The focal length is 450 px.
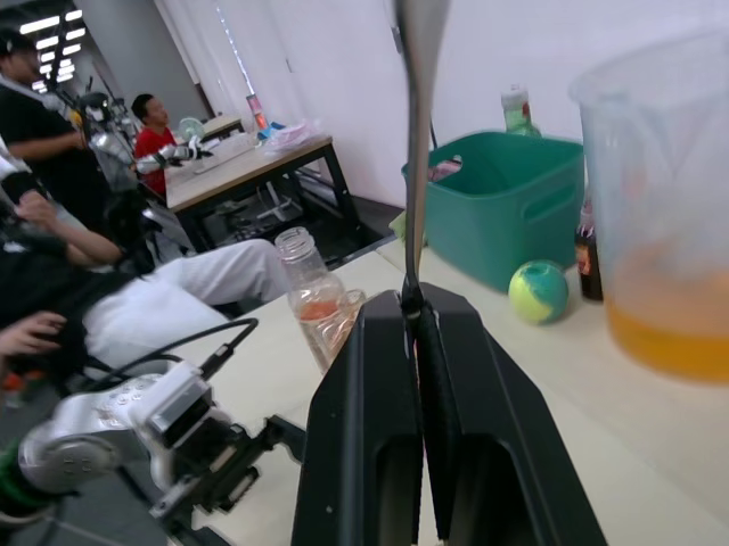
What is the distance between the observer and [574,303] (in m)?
0.532

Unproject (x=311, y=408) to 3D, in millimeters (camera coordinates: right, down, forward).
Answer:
(-8, 21, 66)

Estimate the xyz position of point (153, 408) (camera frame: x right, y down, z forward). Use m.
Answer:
(-0.131, 0.088, 0.275)

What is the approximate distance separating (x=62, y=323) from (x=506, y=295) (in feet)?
3.254

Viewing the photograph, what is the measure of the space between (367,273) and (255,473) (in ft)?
1.516

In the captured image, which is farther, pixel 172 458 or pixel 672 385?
pixel 672 385

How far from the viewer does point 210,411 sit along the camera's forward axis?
303mm

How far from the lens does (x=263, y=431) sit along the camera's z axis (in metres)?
0.323

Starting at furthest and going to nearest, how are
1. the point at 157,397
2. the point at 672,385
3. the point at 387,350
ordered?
the point at 672,385
the point at 157,397
the point at 387,350

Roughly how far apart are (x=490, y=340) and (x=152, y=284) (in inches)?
48.56

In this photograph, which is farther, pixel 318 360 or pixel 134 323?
pixel 134 323

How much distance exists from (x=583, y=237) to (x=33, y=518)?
0.579 m

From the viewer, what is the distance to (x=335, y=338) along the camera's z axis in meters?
0.466

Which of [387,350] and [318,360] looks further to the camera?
[318,360]

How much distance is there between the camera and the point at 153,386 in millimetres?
285

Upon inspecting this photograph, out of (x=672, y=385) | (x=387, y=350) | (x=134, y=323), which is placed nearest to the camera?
(x=387, y=350)

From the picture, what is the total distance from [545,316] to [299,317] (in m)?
0.280

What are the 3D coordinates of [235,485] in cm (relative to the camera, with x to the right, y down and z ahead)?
(-9.0, 15.3, 31.0)

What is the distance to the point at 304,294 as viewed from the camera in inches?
19.08

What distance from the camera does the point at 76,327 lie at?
3.456ft

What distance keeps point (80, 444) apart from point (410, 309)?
1.168 feet

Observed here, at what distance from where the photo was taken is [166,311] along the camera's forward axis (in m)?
1.064

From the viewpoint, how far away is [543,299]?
0.503m
